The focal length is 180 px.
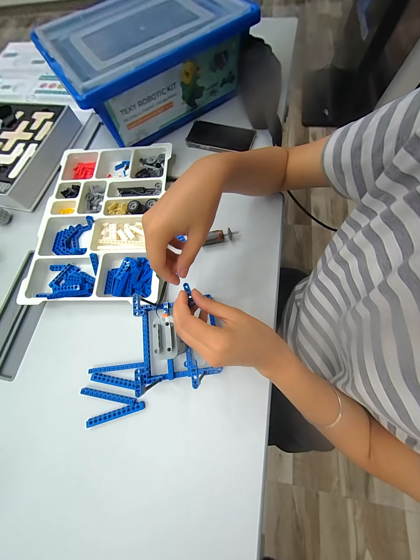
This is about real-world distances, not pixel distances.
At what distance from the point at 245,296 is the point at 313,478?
922mm

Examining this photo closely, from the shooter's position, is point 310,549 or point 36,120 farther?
point 310,549

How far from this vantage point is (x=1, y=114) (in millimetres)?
490

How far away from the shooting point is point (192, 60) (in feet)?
1.23

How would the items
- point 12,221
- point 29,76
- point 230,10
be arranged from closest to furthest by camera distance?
point 230,10, point 12,221, point 29,76

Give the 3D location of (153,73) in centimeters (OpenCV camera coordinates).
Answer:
(-10.6, -38.9, 34.6)

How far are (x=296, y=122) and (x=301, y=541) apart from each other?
223.3 cm

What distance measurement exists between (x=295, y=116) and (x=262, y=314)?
1.67m

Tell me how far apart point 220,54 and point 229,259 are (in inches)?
17.14

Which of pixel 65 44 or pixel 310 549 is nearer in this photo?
pixel 65 44

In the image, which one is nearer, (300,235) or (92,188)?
(92,188)

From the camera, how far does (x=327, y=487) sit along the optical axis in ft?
2.37

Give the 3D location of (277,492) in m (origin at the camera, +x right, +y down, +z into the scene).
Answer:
(0.265, 0.833, 0.720)

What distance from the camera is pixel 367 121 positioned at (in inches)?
8.74

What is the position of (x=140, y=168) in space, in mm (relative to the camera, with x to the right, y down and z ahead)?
(-164, -264, 437)

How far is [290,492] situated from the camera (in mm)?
725

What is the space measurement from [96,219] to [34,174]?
0.692 ft

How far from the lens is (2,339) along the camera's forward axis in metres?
0.36

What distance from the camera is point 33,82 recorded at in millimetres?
594

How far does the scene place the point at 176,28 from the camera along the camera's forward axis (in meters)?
0.38

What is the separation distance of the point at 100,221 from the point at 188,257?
0.912ft

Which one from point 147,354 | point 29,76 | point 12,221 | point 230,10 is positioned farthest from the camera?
point 29,76

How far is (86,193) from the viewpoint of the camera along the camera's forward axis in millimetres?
417
